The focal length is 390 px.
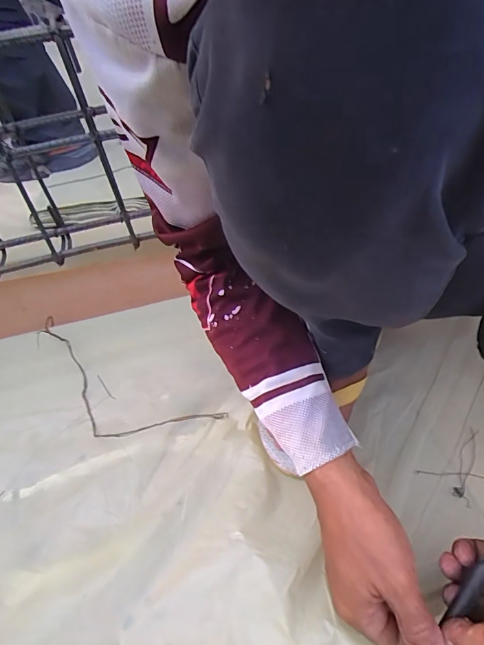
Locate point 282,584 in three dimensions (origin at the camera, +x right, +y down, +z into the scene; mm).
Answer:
(34, 219, 327)

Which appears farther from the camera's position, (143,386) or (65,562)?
(143,386)

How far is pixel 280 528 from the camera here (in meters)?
0.368

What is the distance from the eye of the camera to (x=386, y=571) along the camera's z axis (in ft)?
0.844

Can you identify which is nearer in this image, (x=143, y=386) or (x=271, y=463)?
(x=271, y=463)

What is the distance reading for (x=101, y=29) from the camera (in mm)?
200

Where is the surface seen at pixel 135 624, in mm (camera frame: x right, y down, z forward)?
(-92, 261, 338)

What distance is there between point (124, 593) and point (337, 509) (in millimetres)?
216

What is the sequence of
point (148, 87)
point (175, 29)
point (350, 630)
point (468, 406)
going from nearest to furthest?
point (175, 29) < point (148, 87) < point (350, 630) < point (468, 406)

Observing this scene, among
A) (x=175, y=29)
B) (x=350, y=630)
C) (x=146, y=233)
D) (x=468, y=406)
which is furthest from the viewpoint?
(x=146, y=233)

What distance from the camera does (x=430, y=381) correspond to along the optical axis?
1.554 ft

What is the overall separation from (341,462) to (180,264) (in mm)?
222

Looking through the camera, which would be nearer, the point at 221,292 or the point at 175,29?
the point at 175,29

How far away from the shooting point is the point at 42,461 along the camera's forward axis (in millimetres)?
451

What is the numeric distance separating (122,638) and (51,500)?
0.157 m

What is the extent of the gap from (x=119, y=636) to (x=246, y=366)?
25.4 cm

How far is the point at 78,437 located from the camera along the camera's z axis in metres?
0.473

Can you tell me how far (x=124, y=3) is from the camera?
0.607 ft

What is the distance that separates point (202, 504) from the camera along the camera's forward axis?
0.391 m

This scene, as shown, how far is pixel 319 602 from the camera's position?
324 millimetres

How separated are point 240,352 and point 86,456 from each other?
10.04 inches

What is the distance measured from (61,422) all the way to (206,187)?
0.370m

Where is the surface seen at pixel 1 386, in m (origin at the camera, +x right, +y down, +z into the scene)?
(-0.333, 0.089, 0.539)
